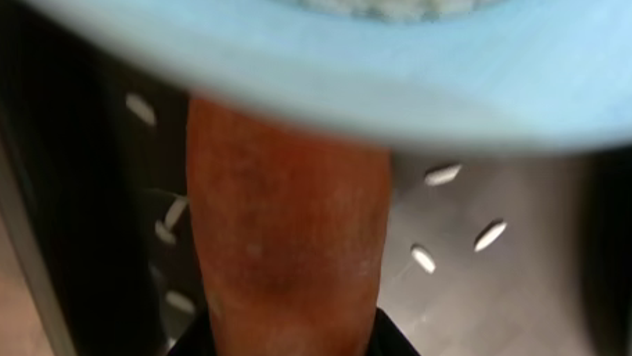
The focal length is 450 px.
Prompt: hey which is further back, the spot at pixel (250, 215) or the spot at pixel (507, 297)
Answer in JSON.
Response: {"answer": "spot at pixel (507, 297)"}

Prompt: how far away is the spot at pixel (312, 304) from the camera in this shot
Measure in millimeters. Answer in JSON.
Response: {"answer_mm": 70}

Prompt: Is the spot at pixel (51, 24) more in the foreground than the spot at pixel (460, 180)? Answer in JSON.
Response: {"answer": true}

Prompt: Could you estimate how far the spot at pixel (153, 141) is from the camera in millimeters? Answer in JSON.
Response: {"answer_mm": 77}

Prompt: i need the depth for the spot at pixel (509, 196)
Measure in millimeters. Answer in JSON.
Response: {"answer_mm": 93}

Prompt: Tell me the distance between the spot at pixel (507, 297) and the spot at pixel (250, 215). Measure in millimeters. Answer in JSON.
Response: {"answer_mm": 68}

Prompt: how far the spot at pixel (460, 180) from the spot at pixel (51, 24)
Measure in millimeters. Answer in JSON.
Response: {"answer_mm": 77}

